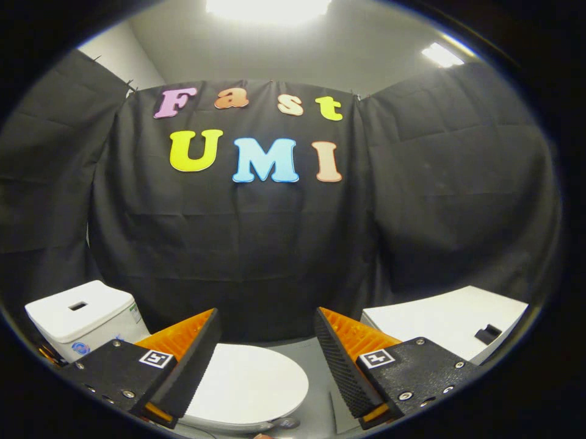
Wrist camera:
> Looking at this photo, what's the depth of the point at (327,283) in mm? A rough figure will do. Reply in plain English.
About 1180 millimetres.
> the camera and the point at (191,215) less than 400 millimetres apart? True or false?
False
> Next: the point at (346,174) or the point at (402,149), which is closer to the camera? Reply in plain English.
The point at (402,149) is in front.
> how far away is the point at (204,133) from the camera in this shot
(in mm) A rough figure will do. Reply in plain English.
The point at (204,133) sits about 1060 millimetres away.
